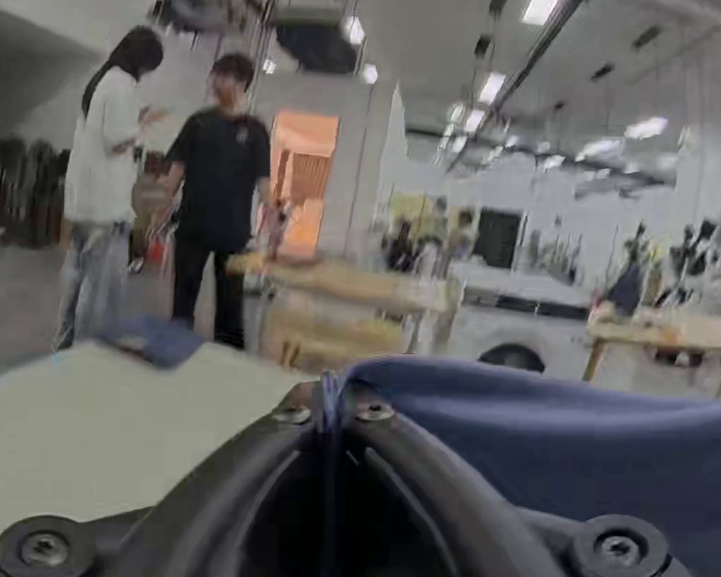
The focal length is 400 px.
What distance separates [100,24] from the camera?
3.458 m

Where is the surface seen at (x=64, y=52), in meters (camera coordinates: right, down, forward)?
(-3.686, -2.782, 3.467)

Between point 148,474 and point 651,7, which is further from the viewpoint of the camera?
point 651,7

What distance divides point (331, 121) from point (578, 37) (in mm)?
5683

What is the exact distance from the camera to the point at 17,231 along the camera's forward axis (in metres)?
3.638

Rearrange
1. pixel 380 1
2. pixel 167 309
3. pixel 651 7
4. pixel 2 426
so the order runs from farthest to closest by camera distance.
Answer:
pixel 380 1, pixel 651 7, pixel 167 309, pixel 2 426

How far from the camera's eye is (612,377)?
10.843 feet

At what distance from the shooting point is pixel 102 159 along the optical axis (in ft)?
4.677

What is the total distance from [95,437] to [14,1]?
14.781 ft

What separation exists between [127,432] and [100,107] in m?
1.389

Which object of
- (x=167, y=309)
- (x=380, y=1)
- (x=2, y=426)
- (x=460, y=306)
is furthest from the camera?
(x=380, y=1)

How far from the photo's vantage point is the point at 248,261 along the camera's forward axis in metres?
1.792

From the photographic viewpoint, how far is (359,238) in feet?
21.799

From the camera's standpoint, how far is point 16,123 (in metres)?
3.760

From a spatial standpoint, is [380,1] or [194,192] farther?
[380,1]

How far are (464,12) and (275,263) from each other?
7672 mm

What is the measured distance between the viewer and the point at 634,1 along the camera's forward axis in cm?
475.4

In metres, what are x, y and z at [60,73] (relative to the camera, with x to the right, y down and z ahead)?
(-3.898, -2.615, 3.706)

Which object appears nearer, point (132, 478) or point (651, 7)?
point (132, 478)

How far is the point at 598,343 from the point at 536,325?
380 mm

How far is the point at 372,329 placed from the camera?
2206mm

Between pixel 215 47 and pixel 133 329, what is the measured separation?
244.93 inches

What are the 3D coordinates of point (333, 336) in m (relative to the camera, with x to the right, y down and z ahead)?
(-0.132, 0.241, 2.006)
